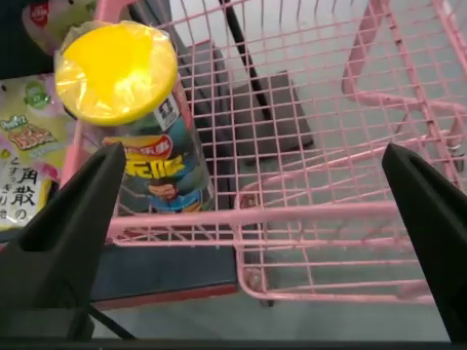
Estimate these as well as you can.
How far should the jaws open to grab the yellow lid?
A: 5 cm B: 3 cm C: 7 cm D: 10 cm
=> C
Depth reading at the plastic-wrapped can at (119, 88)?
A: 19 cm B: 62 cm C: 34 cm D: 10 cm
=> A
